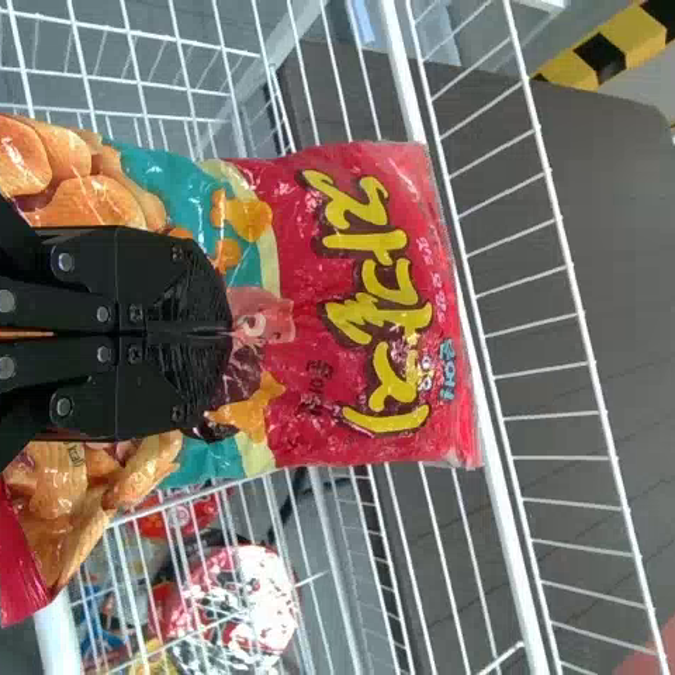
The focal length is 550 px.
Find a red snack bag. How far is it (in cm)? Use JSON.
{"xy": [371, 373], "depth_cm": 22.6}
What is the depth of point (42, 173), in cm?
17.6
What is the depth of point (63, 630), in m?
0.222
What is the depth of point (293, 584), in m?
0.611
